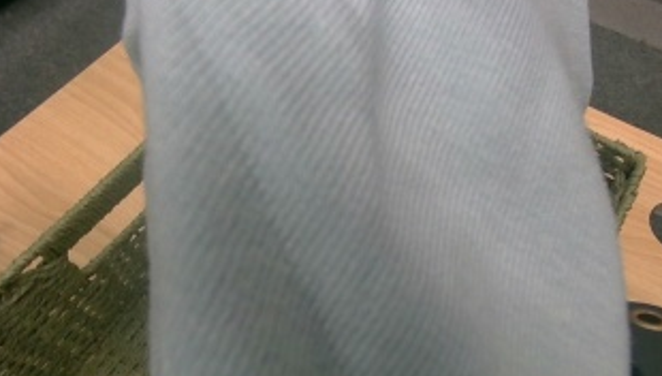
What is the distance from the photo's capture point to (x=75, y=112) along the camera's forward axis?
452 millimetres

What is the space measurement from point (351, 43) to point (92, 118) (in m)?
0.445

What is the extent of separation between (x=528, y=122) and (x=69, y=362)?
0.350 m

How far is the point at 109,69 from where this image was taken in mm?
478

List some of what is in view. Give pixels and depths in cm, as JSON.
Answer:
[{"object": "basket", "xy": [33, 317], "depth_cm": 27.1}]

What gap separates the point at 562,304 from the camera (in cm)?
6.2

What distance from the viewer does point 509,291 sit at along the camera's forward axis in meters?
0.061

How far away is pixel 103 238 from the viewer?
1.262 feet

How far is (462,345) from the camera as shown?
2.32 inches

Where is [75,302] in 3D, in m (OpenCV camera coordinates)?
(-0.156, 0.071, 0.297)

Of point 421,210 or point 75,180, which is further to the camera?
point 75,180

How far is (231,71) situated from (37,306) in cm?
27.2

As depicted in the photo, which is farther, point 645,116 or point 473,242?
point 645,116

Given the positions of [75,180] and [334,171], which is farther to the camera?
[75,180]

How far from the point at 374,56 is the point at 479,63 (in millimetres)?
17

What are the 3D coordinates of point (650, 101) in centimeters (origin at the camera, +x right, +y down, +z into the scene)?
(85.5, -23.4, 117.1)

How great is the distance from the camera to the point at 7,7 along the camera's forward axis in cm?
142.4

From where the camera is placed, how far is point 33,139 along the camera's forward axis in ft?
1.438
